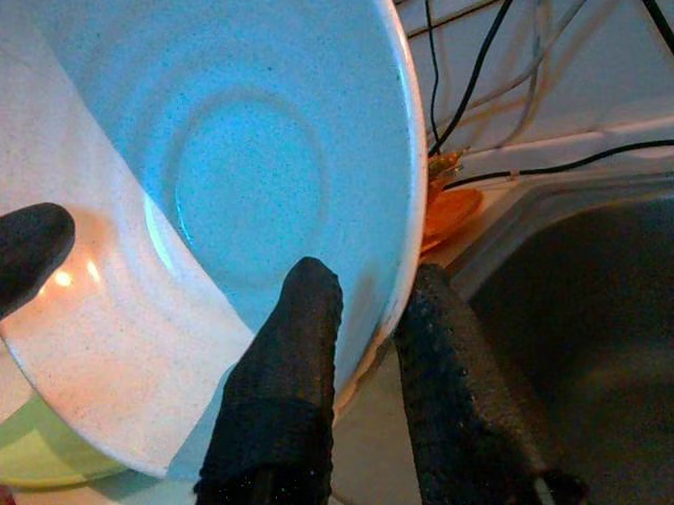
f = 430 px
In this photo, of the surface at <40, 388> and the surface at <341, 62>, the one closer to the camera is the surface at <341, 62>.
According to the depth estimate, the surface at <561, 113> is four hundred fifty-three millimetres from the camera.
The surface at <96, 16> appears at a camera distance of one hundred forty-one millimetres.
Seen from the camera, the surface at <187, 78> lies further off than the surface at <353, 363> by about fifty-nine millimetres.
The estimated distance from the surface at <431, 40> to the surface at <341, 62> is four hundred twenty-eight millimetres.
